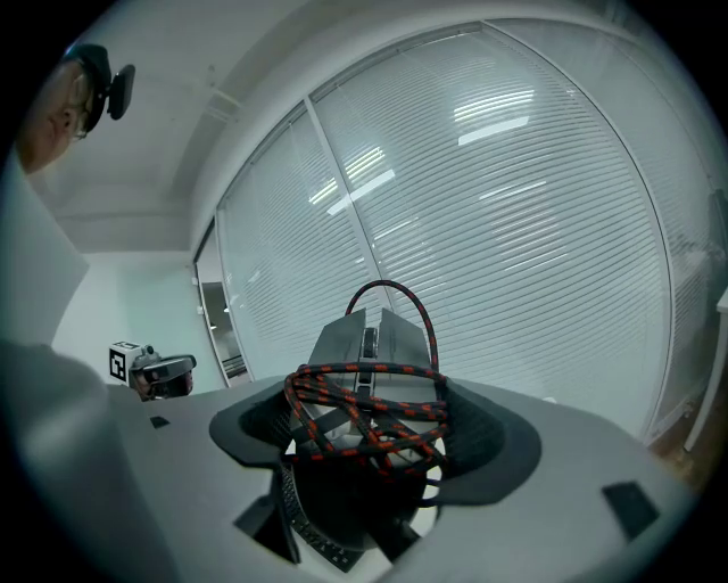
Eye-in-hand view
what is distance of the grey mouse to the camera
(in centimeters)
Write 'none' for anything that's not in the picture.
about 10.7 cm
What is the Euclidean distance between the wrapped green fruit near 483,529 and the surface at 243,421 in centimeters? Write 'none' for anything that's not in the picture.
none
